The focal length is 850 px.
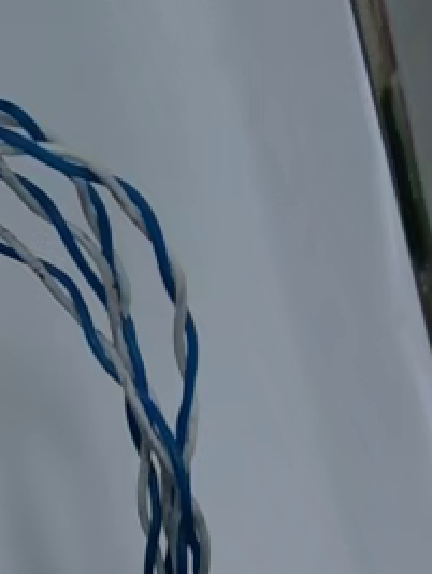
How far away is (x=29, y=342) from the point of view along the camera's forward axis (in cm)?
15.6

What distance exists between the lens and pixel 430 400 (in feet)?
0.541

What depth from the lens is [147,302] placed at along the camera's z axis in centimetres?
15.8

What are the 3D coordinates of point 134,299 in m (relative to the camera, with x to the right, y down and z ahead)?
(-0.015, 0.003, 0.158)

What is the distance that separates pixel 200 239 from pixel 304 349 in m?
0.028

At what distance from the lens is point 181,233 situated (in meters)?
0.159

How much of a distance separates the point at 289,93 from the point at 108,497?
8.2 centimetres

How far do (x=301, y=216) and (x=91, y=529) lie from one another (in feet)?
0.235

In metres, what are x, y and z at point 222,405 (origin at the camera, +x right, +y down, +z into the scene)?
(0.001, 0.023, 0.161)

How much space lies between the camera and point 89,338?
0.516 feet

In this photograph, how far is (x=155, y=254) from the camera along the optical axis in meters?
0.158

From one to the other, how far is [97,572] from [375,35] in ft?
0.368

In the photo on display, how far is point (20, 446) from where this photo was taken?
15.7 centimetres

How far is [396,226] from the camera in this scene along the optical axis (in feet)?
0.535

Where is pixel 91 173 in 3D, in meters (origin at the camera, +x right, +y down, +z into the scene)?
(-0.022, -0.020, 0.156)

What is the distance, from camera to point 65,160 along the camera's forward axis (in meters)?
0.155

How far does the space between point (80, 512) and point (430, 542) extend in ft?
0.229

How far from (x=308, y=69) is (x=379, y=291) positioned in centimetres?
4.2
